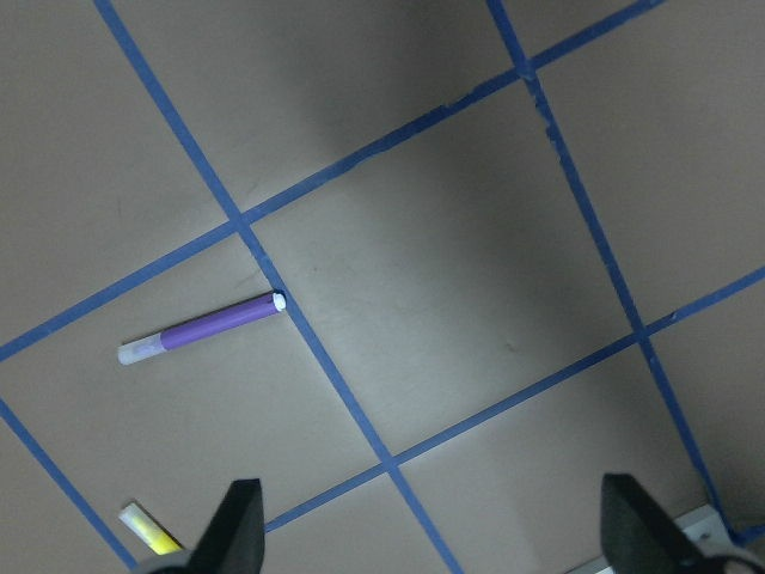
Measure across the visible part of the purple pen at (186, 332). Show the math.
Physical size ≈ 13.7 cm
Endpoints: (119, 356), (285, 299)
Apparent size = √((285 - 119)² + (356 - 299)²) = 176 px
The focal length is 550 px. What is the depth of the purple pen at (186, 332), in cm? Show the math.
Depth = focal length · physical size / apparent size = 550 · 13.7 / 176 = 42.8 cm
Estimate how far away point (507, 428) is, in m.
0.479
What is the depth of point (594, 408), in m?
0.481
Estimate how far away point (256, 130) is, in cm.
40.0
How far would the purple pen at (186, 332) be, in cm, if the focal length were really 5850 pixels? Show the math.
Depth = focal length · physical size / apparent size = 5850 · 13.7 / 176 = 455.4 cm
